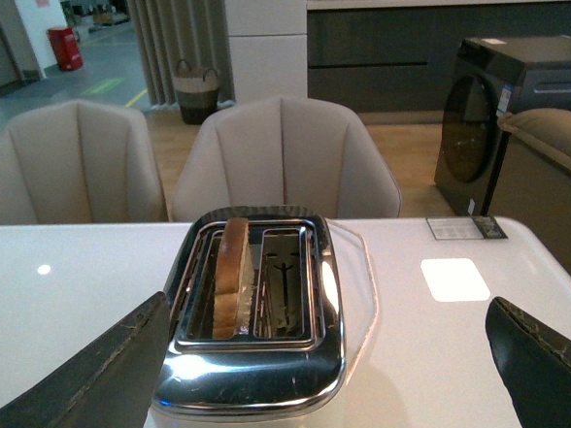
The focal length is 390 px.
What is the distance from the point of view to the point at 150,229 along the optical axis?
778 mm

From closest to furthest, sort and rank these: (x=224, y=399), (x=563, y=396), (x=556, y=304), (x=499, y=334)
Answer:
(x=563, y=396) → (x=499, y=334) → (x=224, y=399) → (x=556, y=304)

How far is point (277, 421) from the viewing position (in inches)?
9.75

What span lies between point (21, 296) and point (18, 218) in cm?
43.1

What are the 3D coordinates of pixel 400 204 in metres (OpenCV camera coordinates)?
(0.252, -0.021, 0.842)

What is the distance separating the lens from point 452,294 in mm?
583

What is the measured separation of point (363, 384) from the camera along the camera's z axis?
1.508 feet

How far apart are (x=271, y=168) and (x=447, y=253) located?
1.470ft

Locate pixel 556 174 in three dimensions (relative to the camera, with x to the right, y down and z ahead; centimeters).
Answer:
(93.7, -13.8, 130.2)

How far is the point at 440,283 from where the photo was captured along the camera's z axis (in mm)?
604

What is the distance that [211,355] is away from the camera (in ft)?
0.902

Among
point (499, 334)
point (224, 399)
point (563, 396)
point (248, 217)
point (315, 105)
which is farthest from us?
point (315, 105)

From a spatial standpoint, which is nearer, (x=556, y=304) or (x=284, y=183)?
(x=556, y=304)

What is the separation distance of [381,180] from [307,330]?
23.90 inches

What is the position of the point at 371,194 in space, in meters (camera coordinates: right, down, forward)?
(0.192, -0.043, 0.860)

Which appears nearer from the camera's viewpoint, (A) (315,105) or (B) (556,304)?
(B) (556,304)

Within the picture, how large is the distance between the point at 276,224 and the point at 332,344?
165mm

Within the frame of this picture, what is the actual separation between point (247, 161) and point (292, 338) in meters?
0.667

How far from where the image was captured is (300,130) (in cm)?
91.2

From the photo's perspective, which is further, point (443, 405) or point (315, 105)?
point (315, 105)

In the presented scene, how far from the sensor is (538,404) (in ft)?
0.261

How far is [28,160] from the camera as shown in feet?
3.122

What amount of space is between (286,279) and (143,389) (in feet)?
1.192
